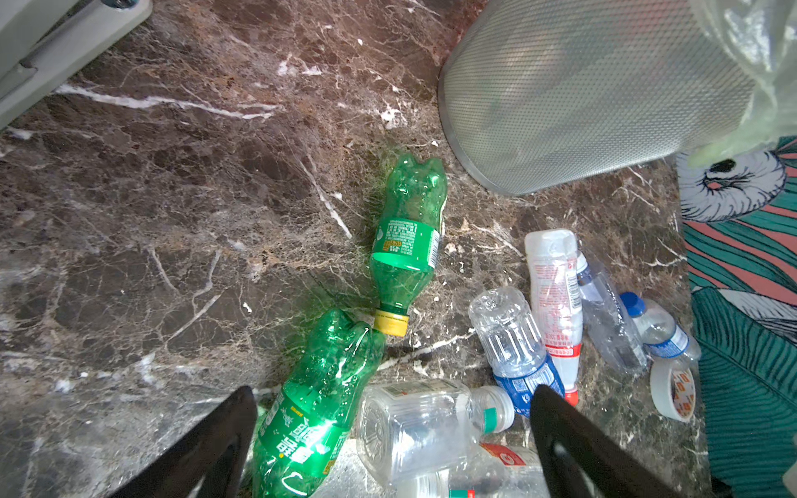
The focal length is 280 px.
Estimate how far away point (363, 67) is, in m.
0.317
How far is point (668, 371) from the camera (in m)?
0.462
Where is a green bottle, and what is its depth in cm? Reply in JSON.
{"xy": [408, 232], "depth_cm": 24.5}
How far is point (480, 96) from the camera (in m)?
0.292
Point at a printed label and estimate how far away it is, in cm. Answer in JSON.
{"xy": [519, 386], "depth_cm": 29.1}
